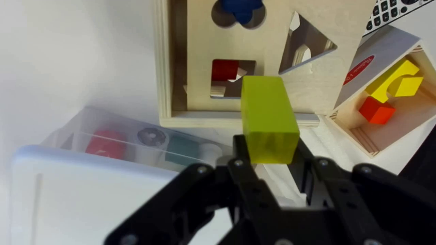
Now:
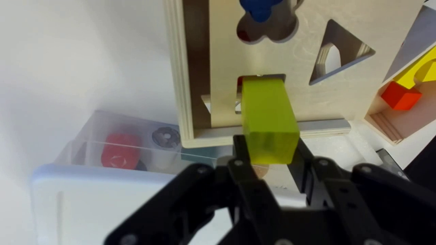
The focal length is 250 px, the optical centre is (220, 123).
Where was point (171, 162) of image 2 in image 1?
[156, 159]
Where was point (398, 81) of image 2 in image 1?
[372, 94]
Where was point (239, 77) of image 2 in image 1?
[214, 60]
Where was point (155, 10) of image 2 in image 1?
[149, 13]
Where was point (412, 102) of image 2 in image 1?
[386, 117]
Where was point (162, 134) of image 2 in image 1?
[148, 133]
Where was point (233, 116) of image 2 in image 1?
[208, 100]
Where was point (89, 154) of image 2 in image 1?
[72, 143]
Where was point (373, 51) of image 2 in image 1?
[335, 46]
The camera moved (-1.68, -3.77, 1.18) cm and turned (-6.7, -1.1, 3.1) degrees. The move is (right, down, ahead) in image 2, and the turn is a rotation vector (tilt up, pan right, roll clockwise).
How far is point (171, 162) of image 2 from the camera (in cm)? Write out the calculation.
Same point in image 1: (156, 159)
Lens distortion: small
Corrected for the turn = (156, 159) rotated by (6.7, 1.1, -3.1) degrees = (163, 133)
Parallax in y = 133 − 162 = -29 px
Pixels from centre = 133 − 123 = 10 px
Depth = (focal length × move down − pixels from centre × move ahead) ÷ parallax = (250 × (-3.77) − 10 × 1.18) ÷ (-29) = (-942.5 − 11.8) ÷ (-29) = -954.3 ÷ (-29) = 32.9 cm
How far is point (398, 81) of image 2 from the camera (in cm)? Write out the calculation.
Same point in image 1: (372, 94)
Lens distortion: small
Corrected for the turn = (372, 94) rotated by (6.7, 1.1, -3.1) degrees = (380, 55)
Parallax in y = 55 − 81 = -26 px
Pixels from centre = 55 − 123 = -68 px
Depth = (focal length × move down − pixels from centre × move ahead) ÷ parallax = (250 × (-3.77) − (-68) × 1.18) ÷ (-26) = (-942.5 − (-80.24)) ÷ (-26) = -862.26 ÷ (-26) = 33.2 cm
